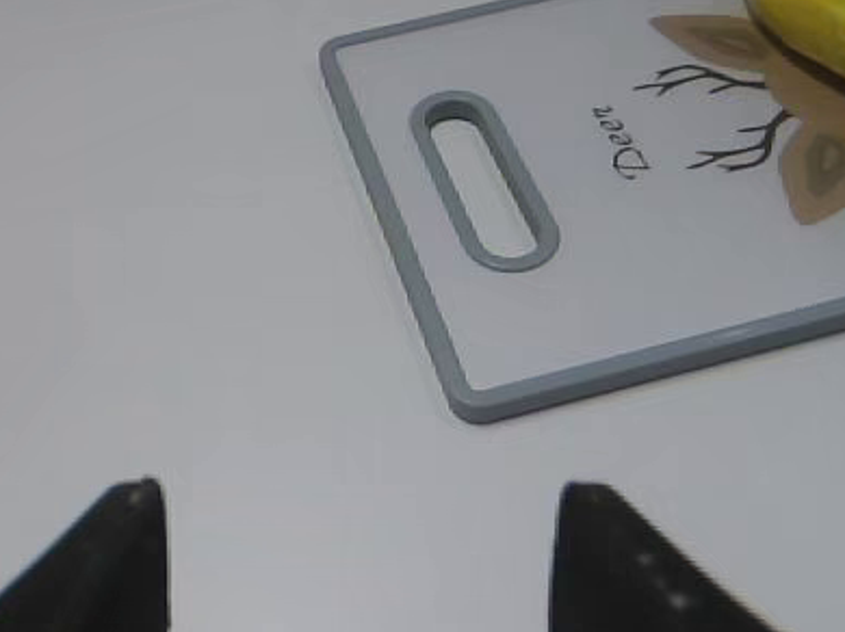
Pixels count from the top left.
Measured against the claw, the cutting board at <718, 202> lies right.
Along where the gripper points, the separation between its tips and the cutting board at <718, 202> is 32.3 cm.
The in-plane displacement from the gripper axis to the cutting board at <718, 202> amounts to 15.2 cm right and 5.2 cm down.
